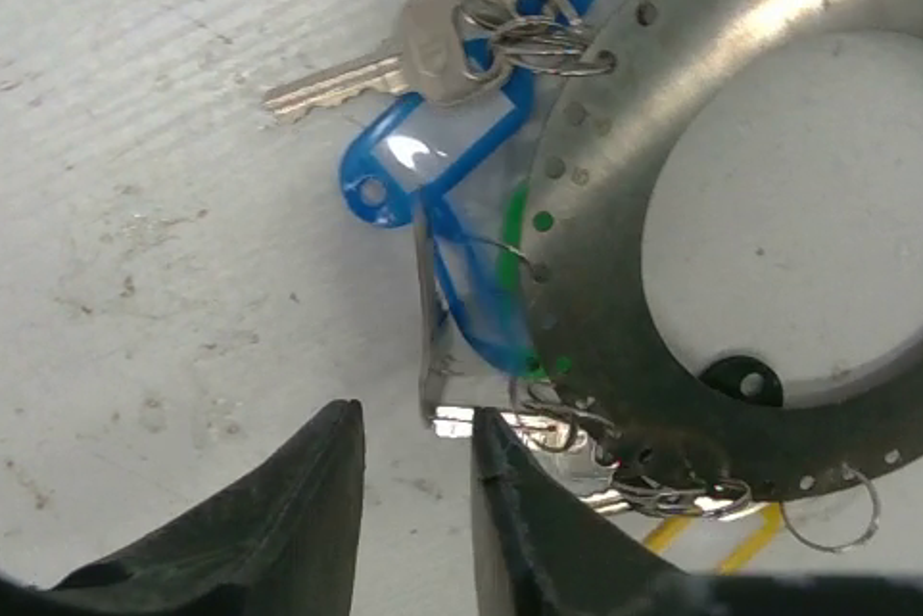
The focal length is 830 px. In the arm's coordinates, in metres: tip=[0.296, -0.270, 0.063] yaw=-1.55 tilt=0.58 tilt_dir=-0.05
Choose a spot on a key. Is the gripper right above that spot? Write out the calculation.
Key: pixel (417, 64)
Going straight down, the gripper lands at: (416, 331)
Error right in the picture ≈ 0.001 m
Error up in the picture ≈ 0.061 m
Picture right, in the arm's axes = (cos(yaw), sin(yaw)) = (cos(-1.55), sin(-1.55)) = (0.021, -1.000)
Picture up, in the arm's axes = (-sin(yaw), cos(yaw)) = (1.000, 0.021)
Move = error right · picture right + error up · picture up = 0.001 · (0.021, -1.000) + 0.061 · (1.000, 0.021) = (0.061, 0.000) m
Target = tip + move = (0.296, -0.270) + (0.061, 0.000) = (0.357, -0.270) m
Distance to move = √(0.061² + 0.000²) = 0.061 m
Lined up (within 0.02 m)? 0.061 ≥ 0.02, so no
